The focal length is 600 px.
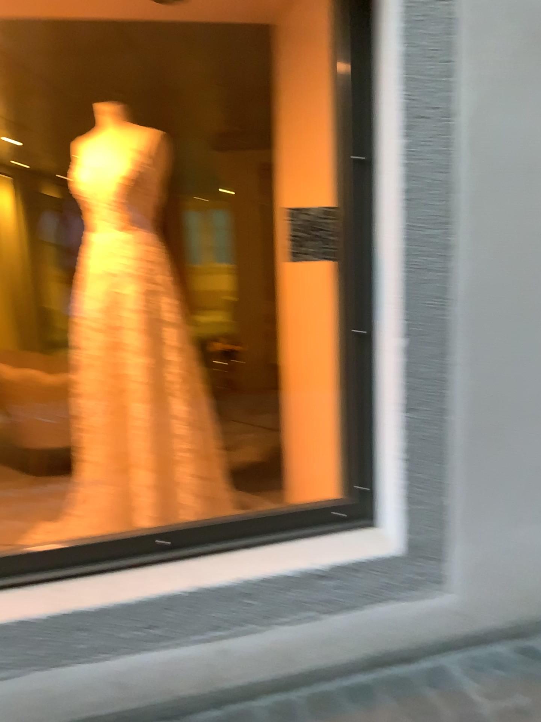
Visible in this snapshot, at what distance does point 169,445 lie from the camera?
7.70 feet

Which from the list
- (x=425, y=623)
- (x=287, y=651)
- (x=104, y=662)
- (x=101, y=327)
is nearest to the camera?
(x=104, y=662)

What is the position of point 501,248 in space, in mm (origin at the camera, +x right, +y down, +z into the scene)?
(644, -291, 1670)

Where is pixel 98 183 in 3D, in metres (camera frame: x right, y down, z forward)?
(-0.62, -0.61, 2.18)

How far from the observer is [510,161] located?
1.63 metres

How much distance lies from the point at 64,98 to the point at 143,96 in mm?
757

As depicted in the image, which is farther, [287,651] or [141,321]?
[141,321]

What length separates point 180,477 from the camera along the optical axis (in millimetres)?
2391

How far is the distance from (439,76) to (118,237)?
47.9 inches

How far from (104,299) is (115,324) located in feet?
0.33

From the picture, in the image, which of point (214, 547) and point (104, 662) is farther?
point (214, 547)

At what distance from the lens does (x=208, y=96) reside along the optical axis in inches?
171

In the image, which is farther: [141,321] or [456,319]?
[141,321]

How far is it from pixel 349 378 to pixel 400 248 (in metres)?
0.41

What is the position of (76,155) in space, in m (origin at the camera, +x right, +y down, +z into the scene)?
(-0.71, -0.73, 2.21)

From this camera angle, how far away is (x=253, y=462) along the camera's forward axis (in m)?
3.53

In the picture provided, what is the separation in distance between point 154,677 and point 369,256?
126 cm

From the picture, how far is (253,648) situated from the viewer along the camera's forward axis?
1651 mm

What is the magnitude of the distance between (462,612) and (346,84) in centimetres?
157

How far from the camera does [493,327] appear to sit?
1701 mm

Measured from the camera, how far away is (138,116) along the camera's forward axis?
13.6 ft

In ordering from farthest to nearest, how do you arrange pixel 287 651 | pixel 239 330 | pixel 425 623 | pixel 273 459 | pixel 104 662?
1. pixel 239 330
2. pixel 273 459
3. pixel 425 623
4. pixel 287 651
5. pixel 104 662

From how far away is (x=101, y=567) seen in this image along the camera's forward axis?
163 centimetres
